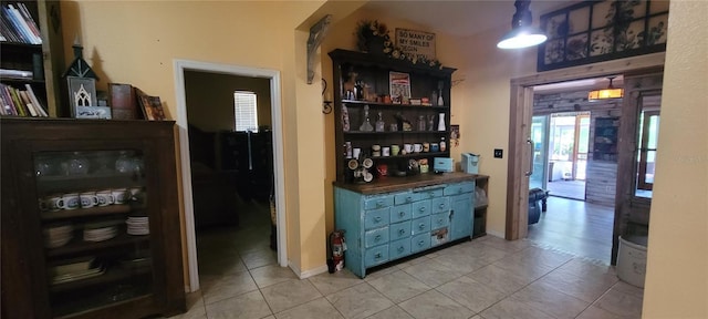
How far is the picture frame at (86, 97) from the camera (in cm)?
190.5
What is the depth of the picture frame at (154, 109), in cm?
217.2
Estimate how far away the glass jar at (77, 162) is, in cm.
196.3
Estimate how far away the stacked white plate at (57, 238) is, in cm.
188.9
